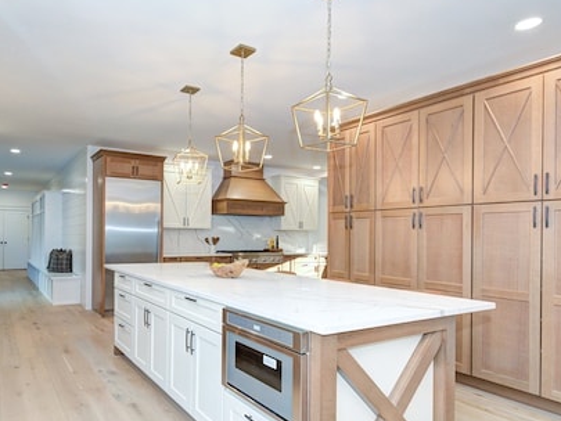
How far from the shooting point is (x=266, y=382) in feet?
6.20

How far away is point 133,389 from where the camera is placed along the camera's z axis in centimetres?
306

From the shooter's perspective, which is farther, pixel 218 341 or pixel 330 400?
pixel 218 341

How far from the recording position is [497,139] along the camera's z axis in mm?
3510

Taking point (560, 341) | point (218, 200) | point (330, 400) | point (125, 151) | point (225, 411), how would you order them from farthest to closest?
point (218, 200)
point (125, 151)
point (560, 341)
point (225, 411)
point (330, 400)

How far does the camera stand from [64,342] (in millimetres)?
4195

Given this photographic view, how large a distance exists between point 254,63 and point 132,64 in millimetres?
955

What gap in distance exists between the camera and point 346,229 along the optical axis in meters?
4.65

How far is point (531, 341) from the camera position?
3289mm

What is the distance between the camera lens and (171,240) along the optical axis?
6.97m

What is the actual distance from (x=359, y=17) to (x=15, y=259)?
12.4 metres

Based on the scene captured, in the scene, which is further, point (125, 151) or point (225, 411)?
point (125, 151)

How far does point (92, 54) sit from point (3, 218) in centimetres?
1091

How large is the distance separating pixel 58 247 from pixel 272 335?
7.68m

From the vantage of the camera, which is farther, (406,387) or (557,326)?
(557,326)

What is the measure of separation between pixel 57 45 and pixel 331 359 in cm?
268

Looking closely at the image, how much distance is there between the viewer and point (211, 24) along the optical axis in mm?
2514

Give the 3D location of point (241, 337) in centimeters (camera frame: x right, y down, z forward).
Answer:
(-21, 64, 205)

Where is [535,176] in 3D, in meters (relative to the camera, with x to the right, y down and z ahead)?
(1.83, -0.25, 3.31)

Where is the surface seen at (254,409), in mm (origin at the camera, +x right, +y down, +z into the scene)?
(-137, 954, 1959)

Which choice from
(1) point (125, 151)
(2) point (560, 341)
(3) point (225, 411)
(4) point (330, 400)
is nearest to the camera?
(4) point (330, 400)

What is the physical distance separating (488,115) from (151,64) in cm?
273

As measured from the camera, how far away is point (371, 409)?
6.18 ft
